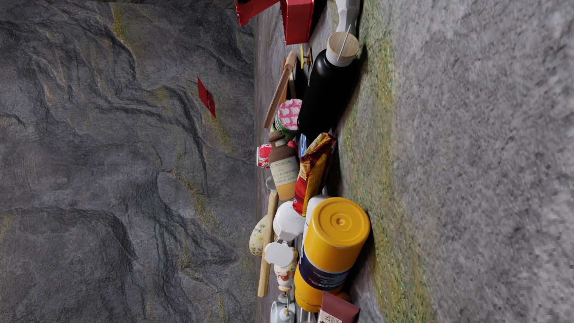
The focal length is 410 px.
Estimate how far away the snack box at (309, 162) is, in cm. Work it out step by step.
Opposite edges: (317, 137), (308, 199)
Real size across the view ≈ 12.9 cm
Size in pixels = √((317 − 308)² + (199 − 137)²) = 63 px
Distance = focal length × real size / size in pixels = 410 × 12.9 / 63 = 84.0 cm
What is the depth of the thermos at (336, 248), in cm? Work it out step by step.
Opposite edges: (352, 201), (300, 307)
Real size across the view ≈ 17.2 cm
Size in pixels = √((352 − 300)² + (307 − 201)²) = 118 px
Distance = focal length × real size / size in pixels = 410 × 17.2 / 118 = 59.8 cm
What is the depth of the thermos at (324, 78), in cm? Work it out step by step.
Opposite edges: (348, 30), (312, 140)
Real size across the view ≈ 17.5 cm
Size in pixels = √((348 − 312)² + (140 − 30)²) = 116 px
Distance = focal length × real size / size in pixels = 410 × 17.5 / 116 = 61.9 cm
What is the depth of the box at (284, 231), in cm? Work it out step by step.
Opposite edges: (291, 201), (270, 263)
Real size across the view ≈ 15.1 cm
Size in pixels = √((291 − 270)² + (263 − 201)²) = 65 px
Distance = focal length × real size / size in pixels = 410 × 15.1 / 65 = 95.2 cm
